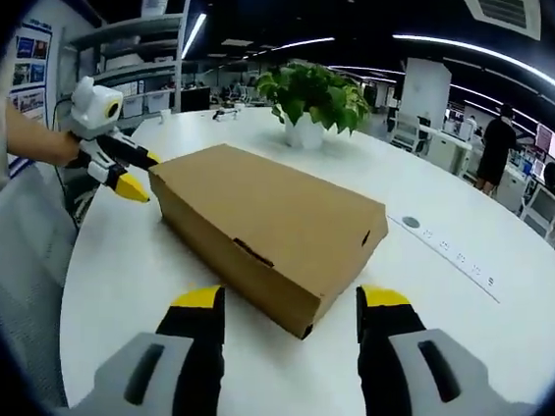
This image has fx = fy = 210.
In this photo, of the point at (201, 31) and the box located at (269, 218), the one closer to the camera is the box located at (269, 218).
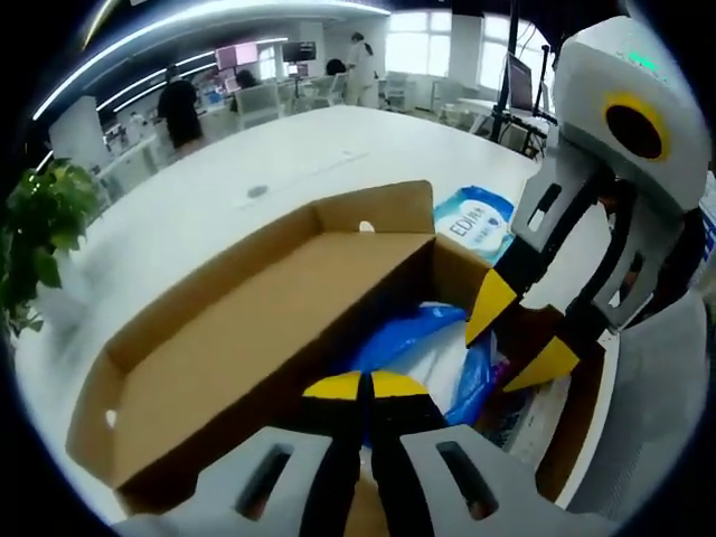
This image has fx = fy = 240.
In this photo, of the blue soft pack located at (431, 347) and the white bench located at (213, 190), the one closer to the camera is the blue soft pack.
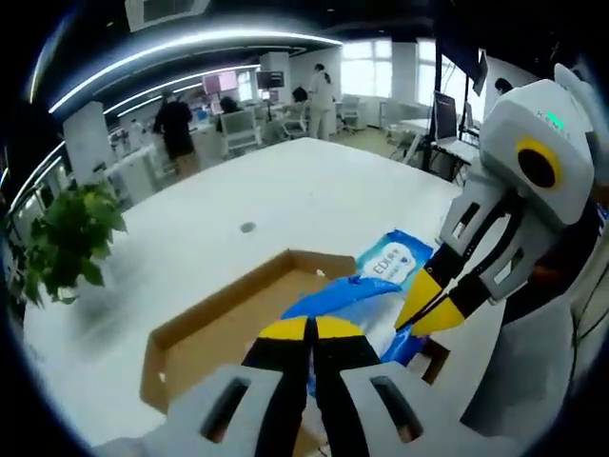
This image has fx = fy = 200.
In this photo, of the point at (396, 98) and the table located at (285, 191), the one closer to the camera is the table located at (285, 191).
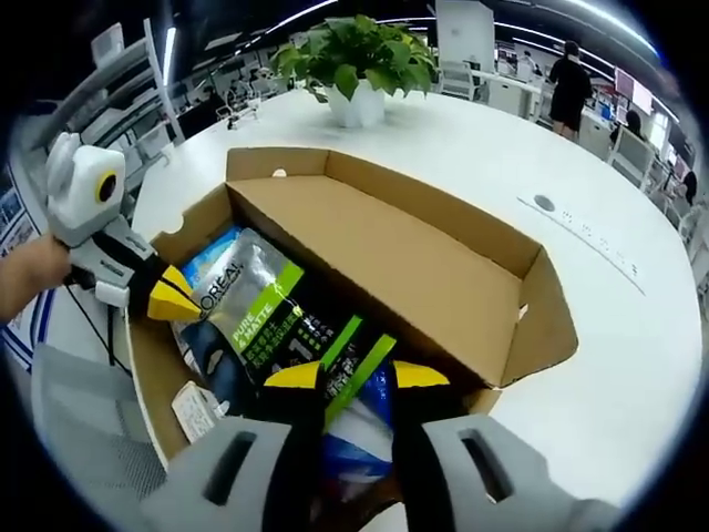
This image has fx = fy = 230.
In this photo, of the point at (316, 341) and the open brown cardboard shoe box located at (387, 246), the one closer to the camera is the point at (316, 341).
